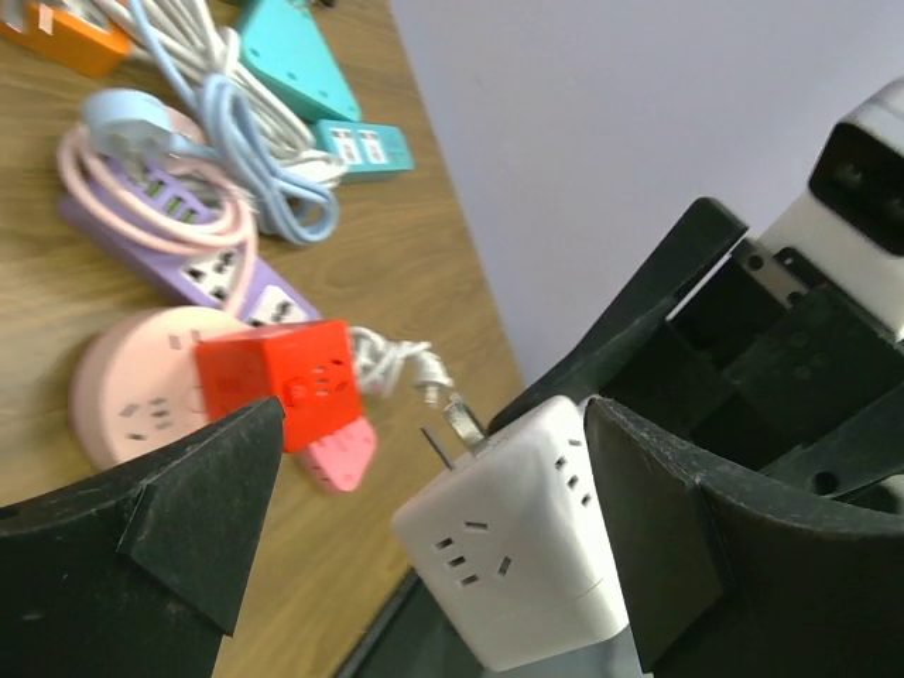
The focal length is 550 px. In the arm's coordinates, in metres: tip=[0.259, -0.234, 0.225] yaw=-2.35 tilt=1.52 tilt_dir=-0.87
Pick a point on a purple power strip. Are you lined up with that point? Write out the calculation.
Purple power strip: at (182, 260)
Going straight down, the gripper lands at: (28, 525)
Gap right in the picture ≈ 0.009 m
Gap up in the picture ≈ 0.146 m
Picture right, in the arm's axes = (cos(yaw), sin(yaw)) = (cos(-2.35), sin(-2.35)) = (-0.703, -0.711)
Picture up, in the arm's axes = (-sin(yaw), cos(yaw)) = (0.711, -0.703)
Move = gap right · picture right + gap up · picture up = 0.009 · (-0.703, -0.711) + 0.146 · (0.711, -0.703) = (0.097, -0.109) m
Target = tip + move = (0.259, -0.234) + (0.097, -0.109) = (0.356, -0.343) m
Length of the move = √(0.097² + (-0.109)²) = 0.146 m
Lined up (within 0.02 m)? 0.146 ≥ 0.02, so no
